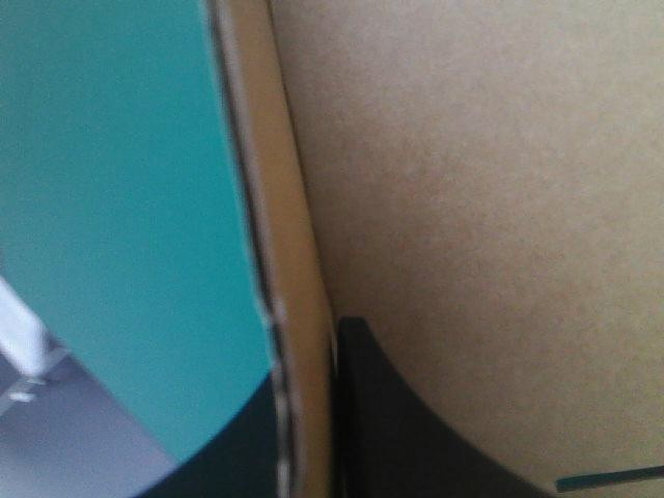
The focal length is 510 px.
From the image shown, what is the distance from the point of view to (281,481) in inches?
2.39

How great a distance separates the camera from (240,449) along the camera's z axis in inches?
2.72

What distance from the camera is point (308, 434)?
0.246 ft

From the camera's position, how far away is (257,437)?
2.84 inches

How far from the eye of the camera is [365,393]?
3.32 inches

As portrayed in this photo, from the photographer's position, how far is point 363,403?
82 mm

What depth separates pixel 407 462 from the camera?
65mm

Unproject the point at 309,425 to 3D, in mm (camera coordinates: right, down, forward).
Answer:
(-3, 30, 77)

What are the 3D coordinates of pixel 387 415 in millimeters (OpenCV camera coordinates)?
(9, 29, 78)

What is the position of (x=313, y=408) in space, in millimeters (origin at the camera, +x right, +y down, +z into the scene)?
(-2, 30, 84)

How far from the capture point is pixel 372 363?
94mm

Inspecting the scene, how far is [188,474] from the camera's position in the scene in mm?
63
